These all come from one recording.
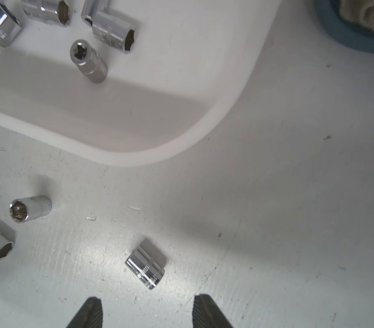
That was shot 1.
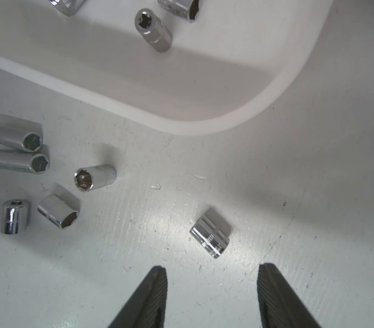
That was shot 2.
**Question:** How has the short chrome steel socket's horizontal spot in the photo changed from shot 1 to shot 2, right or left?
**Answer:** Right.

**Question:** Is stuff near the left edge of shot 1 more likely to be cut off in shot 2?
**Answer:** No.

